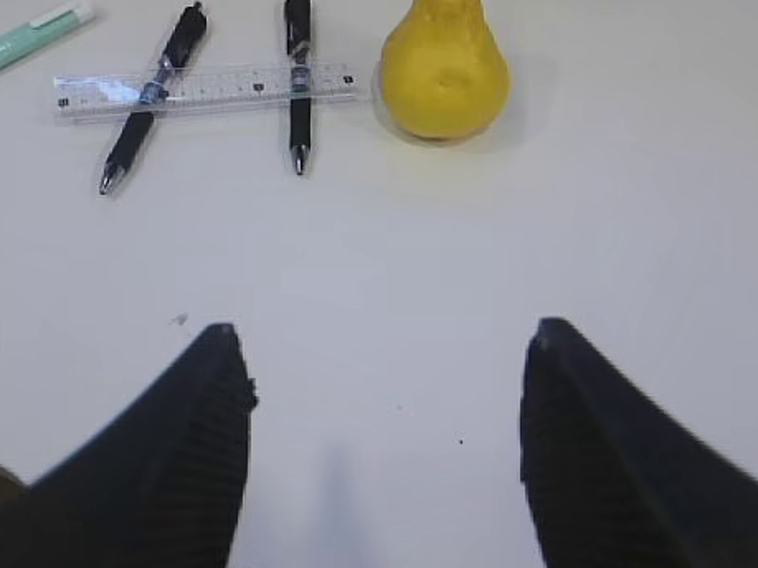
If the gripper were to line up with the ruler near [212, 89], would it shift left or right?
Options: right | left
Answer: left
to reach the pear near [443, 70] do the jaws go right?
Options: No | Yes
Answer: Yes
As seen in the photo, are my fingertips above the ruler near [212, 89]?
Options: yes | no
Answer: no
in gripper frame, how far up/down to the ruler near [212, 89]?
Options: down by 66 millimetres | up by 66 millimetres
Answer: down by 66 millimetres
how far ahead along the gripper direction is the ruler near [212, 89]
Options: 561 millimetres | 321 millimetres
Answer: 321 millimetres
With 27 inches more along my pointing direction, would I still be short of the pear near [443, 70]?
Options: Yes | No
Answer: No
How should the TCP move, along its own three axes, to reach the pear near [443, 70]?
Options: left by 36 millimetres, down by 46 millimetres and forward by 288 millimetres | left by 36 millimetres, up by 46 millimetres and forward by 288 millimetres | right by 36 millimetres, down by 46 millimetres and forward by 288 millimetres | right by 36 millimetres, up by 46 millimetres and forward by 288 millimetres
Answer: right by 36 millimetres, down by 46 millimetres and forward by 288 millimetres
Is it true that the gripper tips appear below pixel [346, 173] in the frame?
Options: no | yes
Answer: yes
